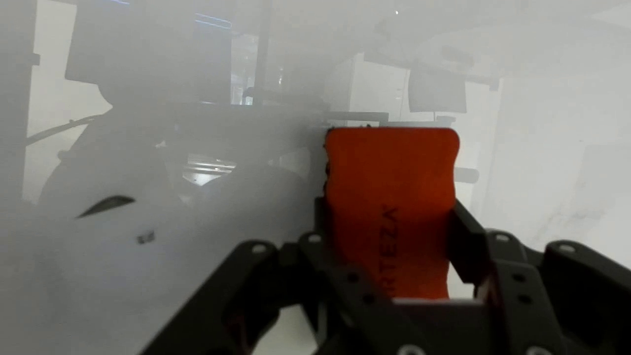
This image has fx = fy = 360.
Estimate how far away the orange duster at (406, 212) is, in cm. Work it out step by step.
Physical size: about 4.9 cm
Edges: (330, 211), (448, 213)
Apparent size = sqrt((448 - 330)^2 + (213 - 211)^2) = 118 px
Distance = focal length * physical size / apparent size = 360 * 4.9 / 118 = 14.9 cm
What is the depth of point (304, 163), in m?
0.173
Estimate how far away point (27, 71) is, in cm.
13.5
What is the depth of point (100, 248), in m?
0.148
